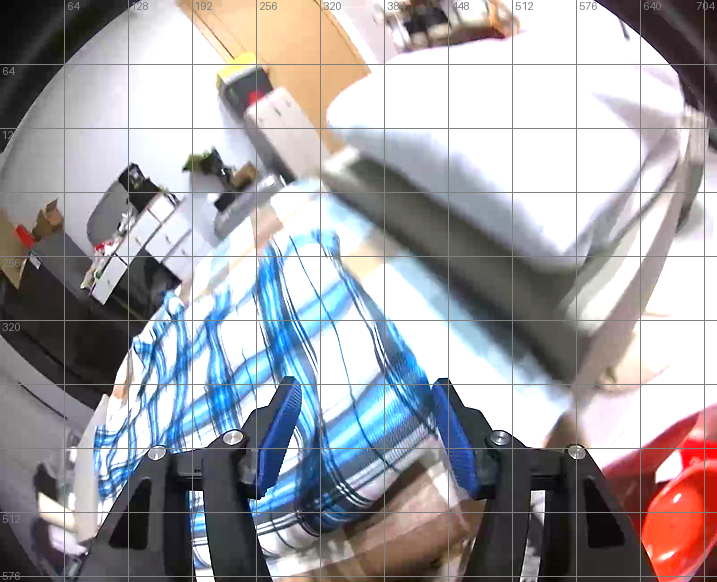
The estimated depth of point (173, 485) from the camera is 0.052 m.
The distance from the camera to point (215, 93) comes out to 1.210 m.
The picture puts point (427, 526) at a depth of 0.115 m.
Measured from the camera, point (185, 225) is 1.311 m away.
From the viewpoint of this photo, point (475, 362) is 0.161 m away.
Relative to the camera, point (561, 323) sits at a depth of 0.110 m.
